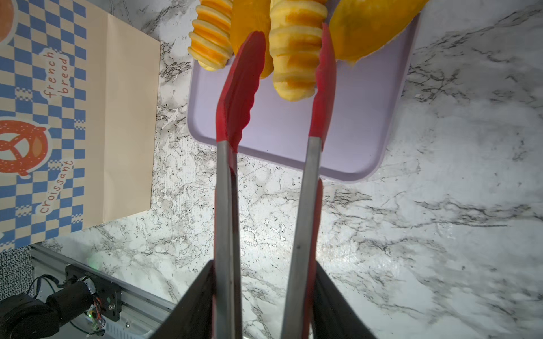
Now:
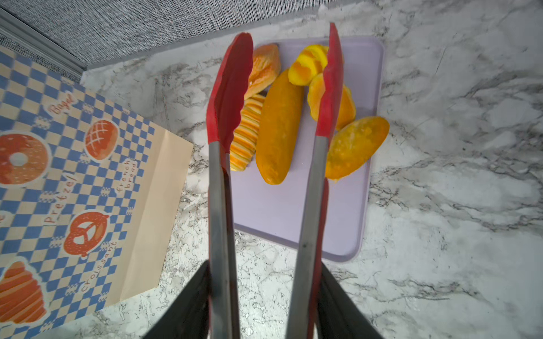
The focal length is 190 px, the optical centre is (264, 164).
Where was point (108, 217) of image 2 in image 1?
[44, 130]
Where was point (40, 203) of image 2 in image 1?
out of view
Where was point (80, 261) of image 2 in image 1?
[20, 180]
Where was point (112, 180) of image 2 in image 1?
[30, 78]
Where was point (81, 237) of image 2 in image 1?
[8, 152]
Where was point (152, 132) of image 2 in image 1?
[82, 13]
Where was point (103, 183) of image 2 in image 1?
[14, 81]
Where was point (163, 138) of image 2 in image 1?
[107, 26]
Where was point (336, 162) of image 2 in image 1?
[355, 25]
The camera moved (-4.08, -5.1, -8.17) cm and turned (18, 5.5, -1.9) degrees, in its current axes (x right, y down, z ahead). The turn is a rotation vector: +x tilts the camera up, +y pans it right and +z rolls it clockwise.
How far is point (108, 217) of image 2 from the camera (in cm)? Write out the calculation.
Same point in image 1: (44, 130)
Lens distortion: small
Corrected for the turn = (44, 130) rotated by (-18, -5.5, 1.9) degrees = (0, 181)
Shift in x = 0 − 108 = -108 px
Pixels from centre = 0 − 264 = -264 px
Depth = (focal length × move right − pixels from centre × move ahead) / shift = (190 × (-4.08) − (-264) × (-8.17)) / (-108) = (-775.2 − 2156.88) / (-108) = -2932.08 / (-108) = 27.1 cm
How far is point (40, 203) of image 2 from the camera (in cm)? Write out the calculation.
Same point in image 1: out of view, so can't triangulate
Depth ≈ 20.3 cm
